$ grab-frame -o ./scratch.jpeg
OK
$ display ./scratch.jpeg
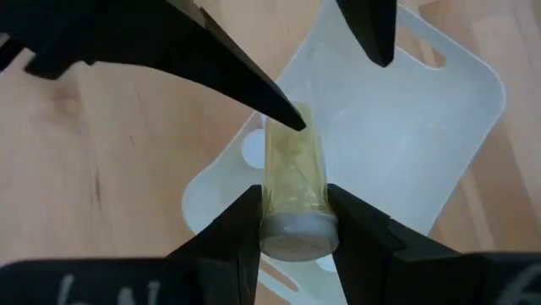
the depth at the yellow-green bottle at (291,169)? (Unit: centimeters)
10.3 centimeters
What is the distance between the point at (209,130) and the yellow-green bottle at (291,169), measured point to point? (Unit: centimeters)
16.0 centimeters
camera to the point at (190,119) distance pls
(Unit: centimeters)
24.8 centimeters
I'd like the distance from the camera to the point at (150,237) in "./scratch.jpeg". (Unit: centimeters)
23.6 centimeters
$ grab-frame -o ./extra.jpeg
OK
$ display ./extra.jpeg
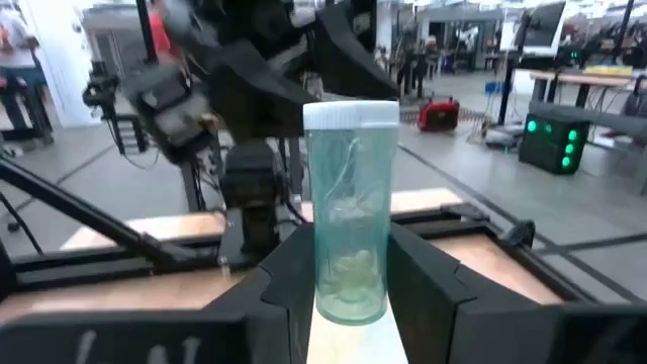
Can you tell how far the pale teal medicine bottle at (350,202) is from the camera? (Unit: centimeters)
8.8 centimeters
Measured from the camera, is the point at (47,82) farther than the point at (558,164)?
yes
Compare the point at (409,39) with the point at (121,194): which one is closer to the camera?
the point at (121,194)
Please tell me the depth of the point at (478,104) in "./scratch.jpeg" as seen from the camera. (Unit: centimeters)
20.6 centimeters
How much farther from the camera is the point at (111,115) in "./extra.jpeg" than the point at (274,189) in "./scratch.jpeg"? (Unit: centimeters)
161.0 centimeters
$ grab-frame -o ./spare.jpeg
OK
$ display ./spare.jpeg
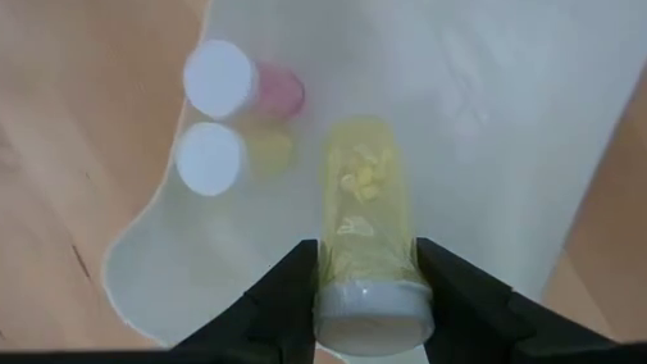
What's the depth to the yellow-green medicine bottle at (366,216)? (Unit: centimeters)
10.4 centimeters
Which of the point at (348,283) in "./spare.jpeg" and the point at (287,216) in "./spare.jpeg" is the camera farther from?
the point at (287,216) in "./spare.jpeg"
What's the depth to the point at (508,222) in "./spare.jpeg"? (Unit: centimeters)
18.6 centimeters
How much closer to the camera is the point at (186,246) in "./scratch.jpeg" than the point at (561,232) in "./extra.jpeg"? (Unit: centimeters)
204.5 centimeters
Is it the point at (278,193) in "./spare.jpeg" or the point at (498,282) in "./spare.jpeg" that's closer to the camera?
the point at (498,282) in "./spare.jpeg"
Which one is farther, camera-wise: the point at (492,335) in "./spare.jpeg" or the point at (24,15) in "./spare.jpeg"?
the point at (24,15) in "./spare.jpeg"
